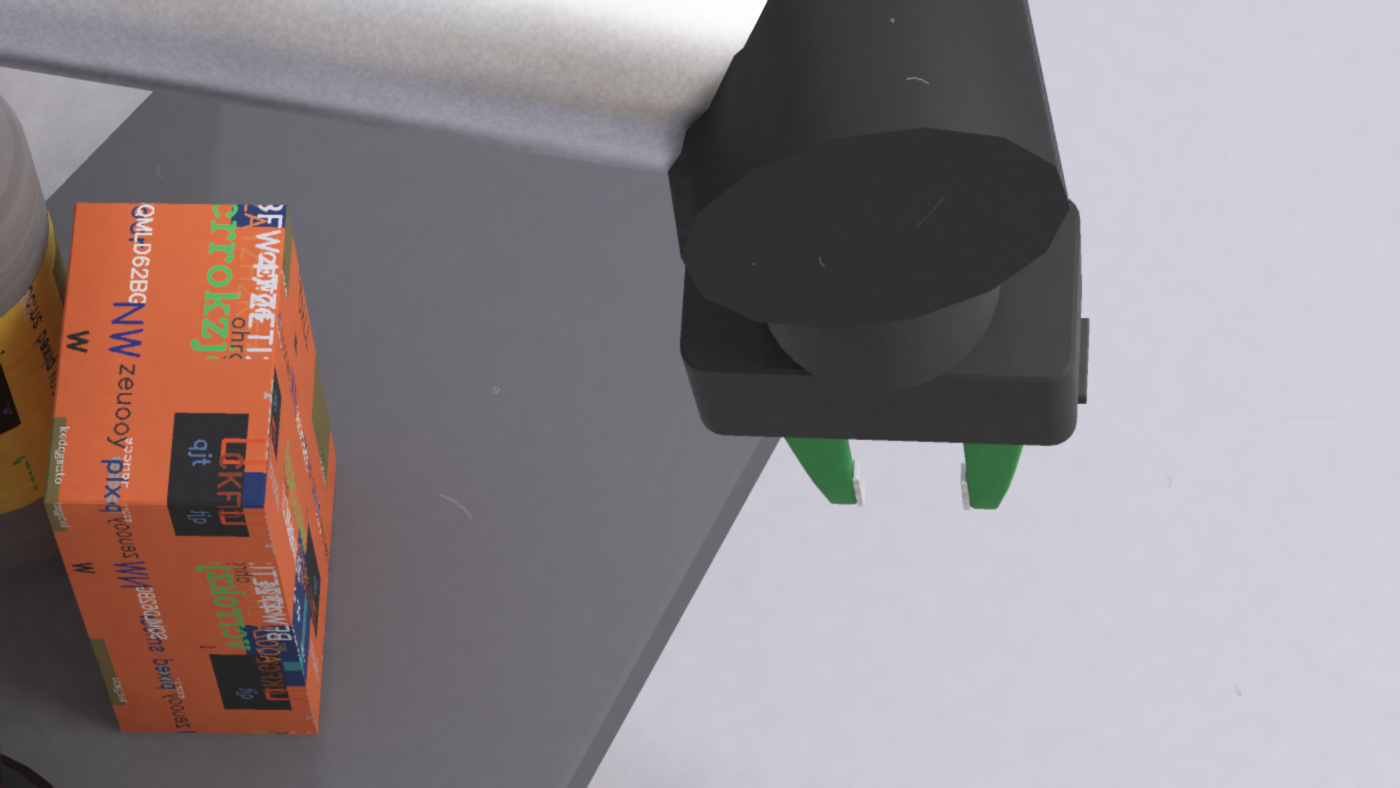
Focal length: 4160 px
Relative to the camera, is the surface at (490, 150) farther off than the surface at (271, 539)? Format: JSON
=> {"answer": true}
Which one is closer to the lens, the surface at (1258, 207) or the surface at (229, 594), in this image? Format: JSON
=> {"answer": "surface at (229, 594)"}
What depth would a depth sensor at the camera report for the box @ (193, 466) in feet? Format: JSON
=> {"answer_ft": 3.8}
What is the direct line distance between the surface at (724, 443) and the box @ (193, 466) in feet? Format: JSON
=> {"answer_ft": 0.8}
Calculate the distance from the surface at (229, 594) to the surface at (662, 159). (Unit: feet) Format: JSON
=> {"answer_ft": 1.5}
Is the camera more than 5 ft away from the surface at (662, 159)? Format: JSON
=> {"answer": false}
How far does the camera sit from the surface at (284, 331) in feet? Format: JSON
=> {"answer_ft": 3.9}
